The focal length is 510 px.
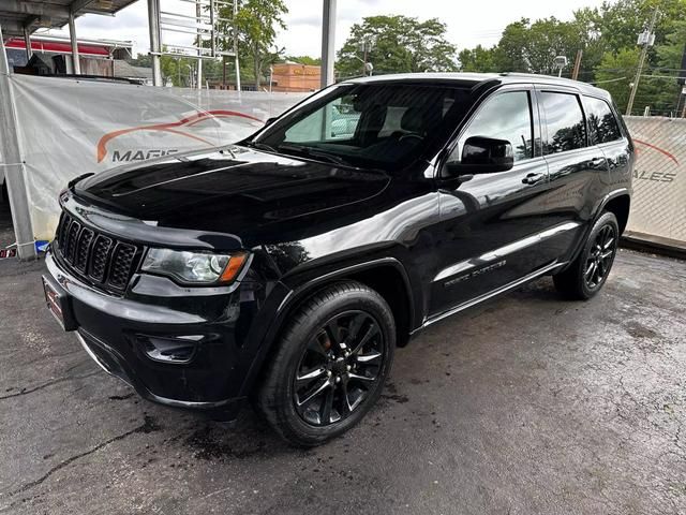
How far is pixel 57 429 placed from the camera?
103 inches

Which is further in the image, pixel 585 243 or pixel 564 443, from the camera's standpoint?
pixel 585 243

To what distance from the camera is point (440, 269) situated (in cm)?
286

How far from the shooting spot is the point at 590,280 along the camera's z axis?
459 centimetres

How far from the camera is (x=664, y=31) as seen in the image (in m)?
64.4

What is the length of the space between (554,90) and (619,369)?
2036 millimetres

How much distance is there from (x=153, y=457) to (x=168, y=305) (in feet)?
2.94

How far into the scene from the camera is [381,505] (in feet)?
7.27

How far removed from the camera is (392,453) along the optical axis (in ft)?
8.37

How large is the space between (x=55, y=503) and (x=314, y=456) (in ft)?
3.73

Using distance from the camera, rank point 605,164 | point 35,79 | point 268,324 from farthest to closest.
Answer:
point 35,79
point 605,164
point 268,324

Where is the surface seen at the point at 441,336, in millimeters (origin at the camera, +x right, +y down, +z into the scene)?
(741, 595, 3855)

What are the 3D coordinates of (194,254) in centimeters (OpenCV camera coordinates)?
(-60, -1, 206)

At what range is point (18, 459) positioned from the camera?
2398 mm

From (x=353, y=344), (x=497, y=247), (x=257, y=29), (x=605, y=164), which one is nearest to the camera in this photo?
(x=353, y=344)

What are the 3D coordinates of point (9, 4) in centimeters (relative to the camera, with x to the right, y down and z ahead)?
(-720, -545, 1101)

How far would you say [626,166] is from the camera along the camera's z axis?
4516 mm

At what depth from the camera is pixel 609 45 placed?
7112cm

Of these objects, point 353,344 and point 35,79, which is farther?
point 35,79

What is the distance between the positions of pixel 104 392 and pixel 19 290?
2.03 meters

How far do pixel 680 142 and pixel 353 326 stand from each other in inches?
226

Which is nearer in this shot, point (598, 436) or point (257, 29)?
point (598, 436)

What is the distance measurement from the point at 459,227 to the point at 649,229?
16.6ft
